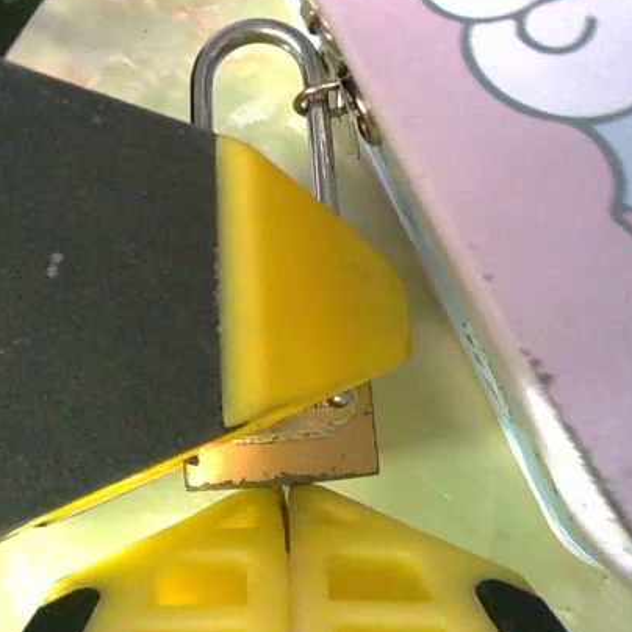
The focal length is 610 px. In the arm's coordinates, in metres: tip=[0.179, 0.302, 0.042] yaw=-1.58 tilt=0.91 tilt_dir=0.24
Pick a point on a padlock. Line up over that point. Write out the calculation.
Padlock: pixel (288, 454)
Where the gripper would land: (288, 518)
Offset right in the image ≈ 0.003 m
Offset up in the image ≈ 0.008 m
Image right, in the arm's axes = (cos(yaw), sin(yaw)) = (cos(-1.58), sin(-1.58)) = (-0.009, -1.000)
Image up, in the arm's axes = (-sin(yaw), cos(yaw)) = (1.000, -0.009)
Move = offset right × image right + offset up × image up = 0.003 × (-0.009, -1.000) + 0.008 × (1.000, -0.009) = (0.008, -0.003) m
Goal = tip + move = (0.179, 0.302) + (0.008, -0.003) = (0.187, 0.299) m
Length of the move = √(0.008² + (-0.003)²) = 0.009 m
Already lined up (within 0.02 m)? 0.009 < 0.02, so yes
